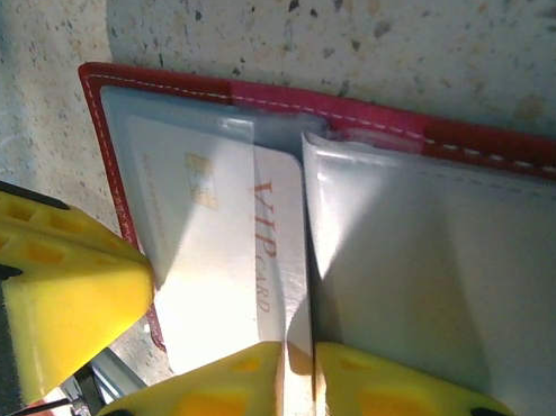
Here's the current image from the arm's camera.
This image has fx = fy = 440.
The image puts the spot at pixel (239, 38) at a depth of 0.083 m.
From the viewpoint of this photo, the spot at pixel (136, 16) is 0.104 m away.
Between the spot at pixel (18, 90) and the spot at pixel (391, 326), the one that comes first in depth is the spot at pixel (391, 326).
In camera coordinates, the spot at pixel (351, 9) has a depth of 0.064 m.
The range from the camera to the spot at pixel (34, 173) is 0.217 m.
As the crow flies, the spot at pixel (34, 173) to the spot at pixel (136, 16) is 0.145 m.
